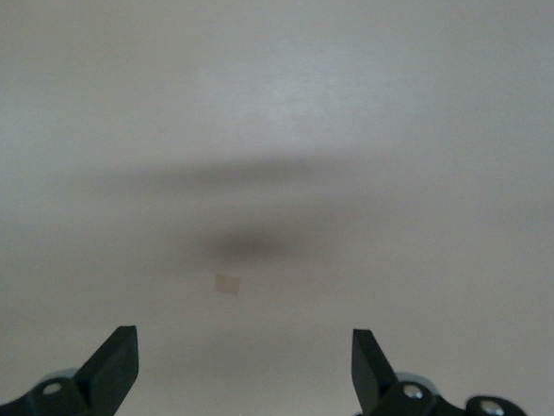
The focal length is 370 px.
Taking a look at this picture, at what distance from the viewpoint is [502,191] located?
1.410ft

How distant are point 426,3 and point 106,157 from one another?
39.6 centimetres

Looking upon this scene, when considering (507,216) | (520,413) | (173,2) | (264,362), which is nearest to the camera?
(520,413)

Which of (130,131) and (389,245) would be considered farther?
(389,245)

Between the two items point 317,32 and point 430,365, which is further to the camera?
point 430,365

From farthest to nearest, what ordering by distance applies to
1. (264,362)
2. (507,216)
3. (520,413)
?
(264,362), (507,216), (520,413)

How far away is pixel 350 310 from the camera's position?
0.46 metres

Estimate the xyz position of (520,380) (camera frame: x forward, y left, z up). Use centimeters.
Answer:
(48.3, -32.0, -22.6)

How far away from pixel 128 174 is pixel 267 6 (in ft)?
0.81

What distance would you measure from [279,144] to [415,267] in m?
0.22

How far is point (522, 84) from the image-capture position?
405 millimetres

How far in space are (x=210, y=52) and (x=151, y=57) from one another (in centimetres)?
6.7

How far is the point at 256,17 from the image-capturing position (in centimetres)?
39.1

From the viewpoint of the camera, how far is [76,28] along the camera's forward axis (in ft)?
1.29

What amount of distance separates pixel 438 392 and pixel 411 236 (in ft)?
0.73

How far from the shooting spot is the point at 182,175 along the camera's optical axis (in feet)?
1.40

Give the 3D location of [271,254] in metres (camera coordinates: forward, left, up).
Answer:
(0.447, 0.006, -0.056)

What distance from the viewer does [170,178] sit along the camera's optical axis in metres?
0.43

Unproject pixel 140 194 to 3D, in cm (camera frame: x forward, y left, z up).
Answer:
(43.2, 16.3, 1.6)

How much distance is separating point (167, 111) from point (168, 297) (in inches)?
8.97

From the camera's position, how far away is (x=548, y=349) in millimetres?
473

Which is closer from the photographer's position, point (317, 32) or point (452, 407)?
point (452, 407)

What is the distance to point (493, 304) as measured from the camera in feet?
1.51
